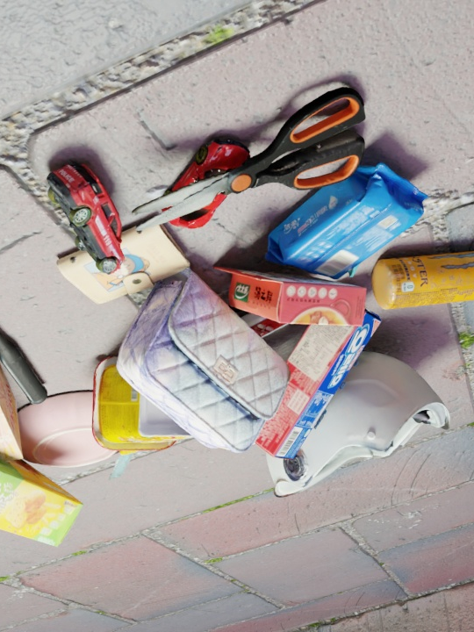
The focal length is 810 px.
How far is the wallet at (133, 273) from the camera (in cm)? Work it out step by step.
Endpoints: (72, 285), (176, 243)
True size: about 11.5 cm
Apparent size = sqrt((176 - 72)^2 + (285 - 243)^2) = 112 px
Depth = focal length * true size / apparent size = 810 * 11.5 / 112 = 83.2 cm
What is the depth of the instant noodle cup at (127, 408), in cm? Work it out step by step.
Endpoints: (98, 363), (174, 444)
True size: about 13.2 cm
Apparent size = sqrt((174 - 98)^2 + (444 - 363)^2) = 111 px
Depth = focal length * true size / apparent size = 810 * 13.2 / 111 = 96.3 cm
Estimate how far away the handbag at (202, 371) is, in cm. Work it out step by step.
Endpoints: (140, 308), (272, 416)
True size: about 18.7 cm
Apparent size = sqrt((272 - 140)^2 + (416 - 308)^2) = 171 px
Depth = focal length * true size / apparent size = 810 * 18.7 / 171 = 88.6 cm
